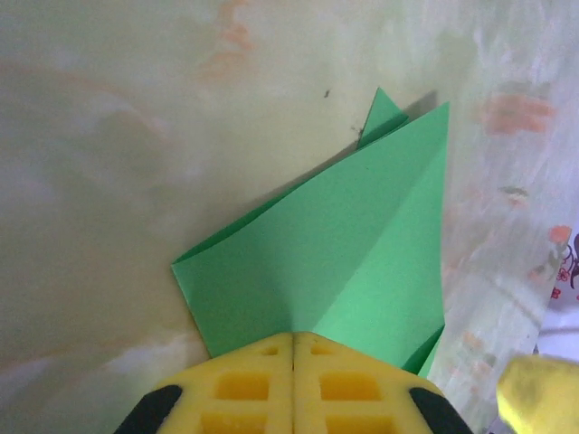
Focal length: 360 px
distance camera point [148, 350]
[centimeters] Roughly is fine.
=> About 7 centimeters.
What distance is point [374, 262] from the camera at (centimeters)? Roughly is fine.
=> About 11 centimeters.
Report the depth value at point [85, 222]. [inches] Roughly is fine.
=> About 2 inches.
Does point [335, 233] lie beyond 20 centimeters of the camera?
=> No.
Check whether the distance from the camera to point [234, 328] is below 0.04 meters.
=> No.
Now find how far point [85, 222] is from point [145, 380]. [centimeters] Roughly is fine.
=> About 3 centimeters.
